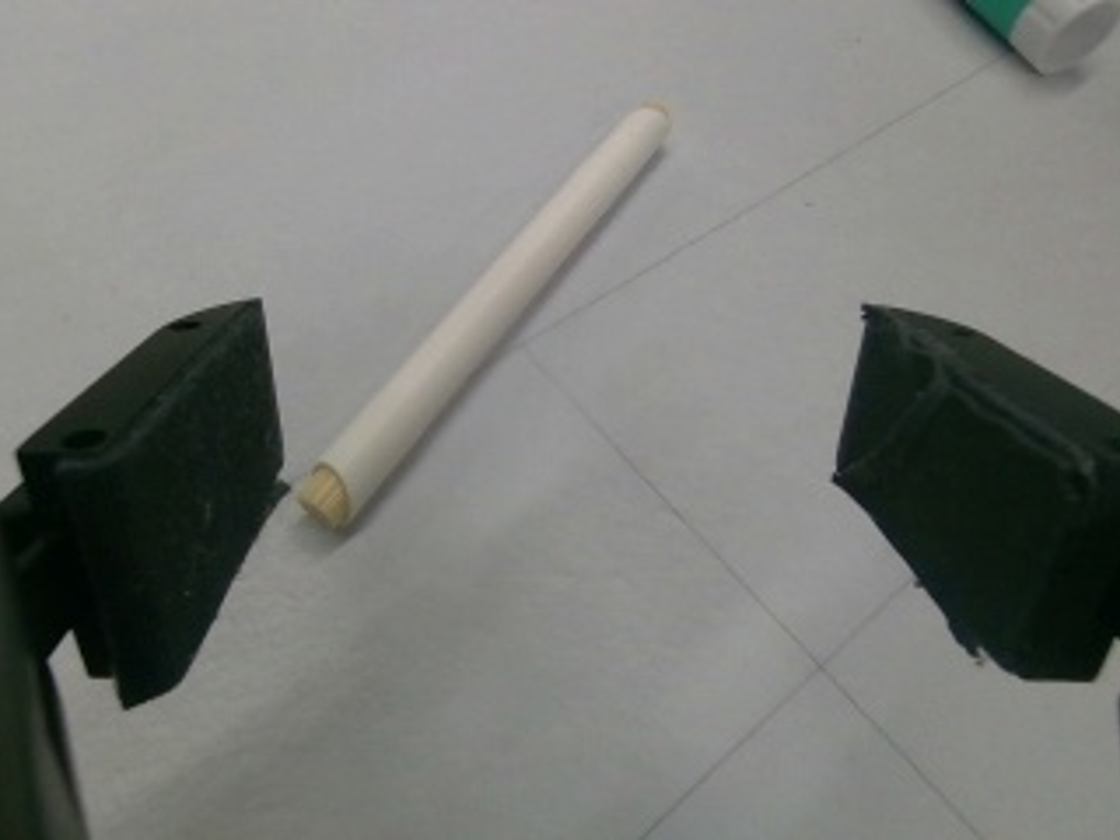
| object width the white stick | 1.3 cm. |
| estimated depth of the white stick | 16.9 cm. |
